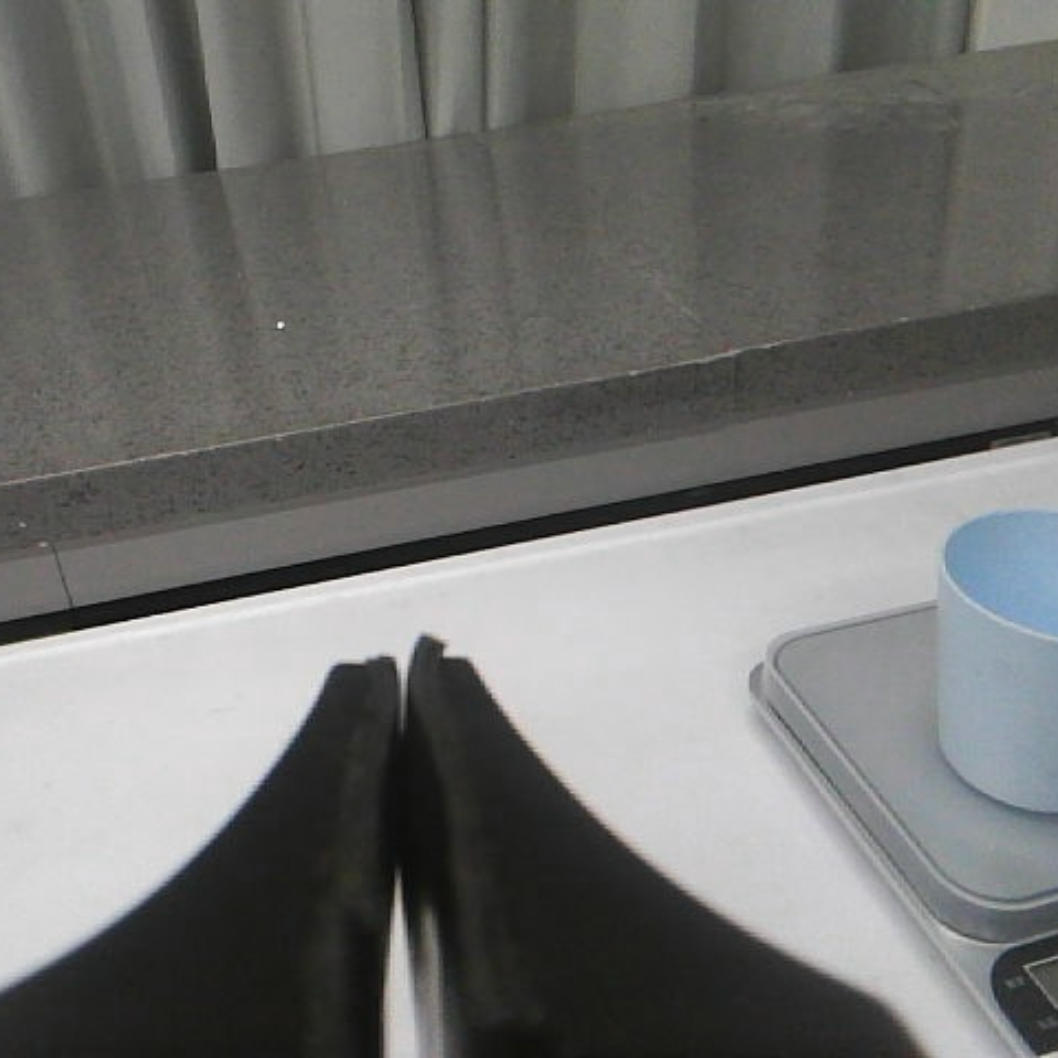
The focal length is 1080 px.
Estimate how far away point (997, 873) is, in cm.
35.2
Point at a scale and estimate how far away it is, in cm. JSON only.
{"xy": [997, 880], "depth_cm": 35.0}
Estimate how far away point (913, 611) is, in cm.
46.2
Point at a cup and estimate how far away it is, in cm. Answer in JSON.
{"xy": [1021, 571], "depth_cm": 37.8}
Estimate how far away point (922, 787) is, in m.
0.383
